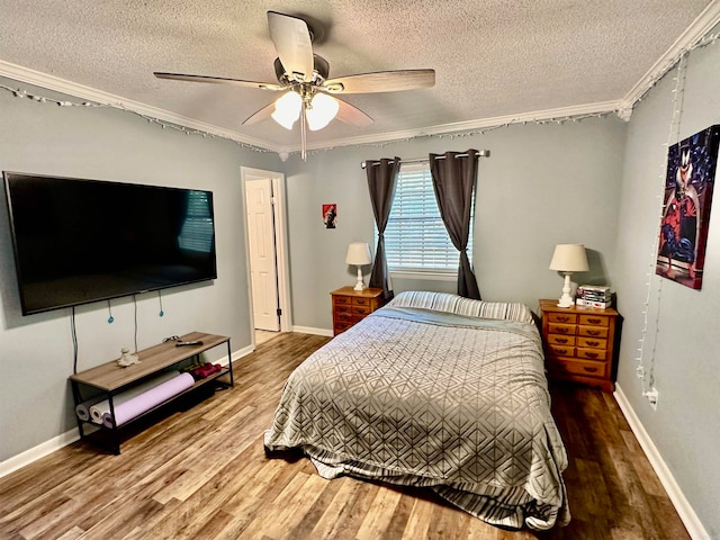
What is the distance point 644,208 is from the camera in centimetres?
247

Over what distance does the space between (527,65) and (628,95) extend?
3.92 feet

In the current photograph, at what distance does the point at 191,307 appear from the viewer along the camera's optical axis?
10.9ft

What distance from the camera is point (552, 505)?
1.58 metres

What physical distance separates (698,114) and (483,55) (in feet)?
3.81

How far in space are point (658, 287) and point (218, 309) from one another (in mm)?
3698

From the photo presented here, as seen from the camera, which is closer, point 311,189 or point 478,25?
point 478,25

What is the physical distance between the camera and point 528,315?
310cm

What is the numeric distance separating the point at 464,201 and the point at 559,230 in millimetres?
940

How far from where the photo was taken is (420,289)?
3.95 meters

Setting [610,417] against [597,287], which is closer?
[610,417]

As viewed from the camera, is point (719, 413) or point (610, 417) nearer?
point (719, 413)

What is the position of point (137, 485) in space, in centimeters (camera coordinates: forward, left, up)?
(200, 130, -126)

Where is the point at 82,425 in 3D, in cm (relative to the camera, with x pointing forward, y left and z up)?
(247, 200, -113)

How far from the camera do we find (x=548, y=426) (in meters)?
1.66

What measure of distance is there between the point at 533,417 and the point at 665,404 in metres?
0.97

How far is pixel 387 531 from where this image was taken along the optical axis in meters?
1.66

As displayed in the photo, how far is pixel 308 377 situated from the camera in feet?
7.03

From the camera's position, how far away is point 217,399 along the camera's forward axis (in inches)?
117

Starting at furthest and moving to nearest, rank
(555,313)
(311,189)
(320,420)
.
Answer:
(311,189)
(555,313)
(320,420)

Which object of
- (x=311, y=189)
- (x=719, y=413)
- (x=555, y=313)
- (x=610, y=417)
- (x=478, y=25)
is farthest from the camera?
(x=311, y=189)

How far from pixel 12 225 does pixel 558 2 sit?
3177mm

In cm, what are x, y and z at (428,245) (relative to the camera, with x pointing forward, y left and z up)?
(387, -77, 27)
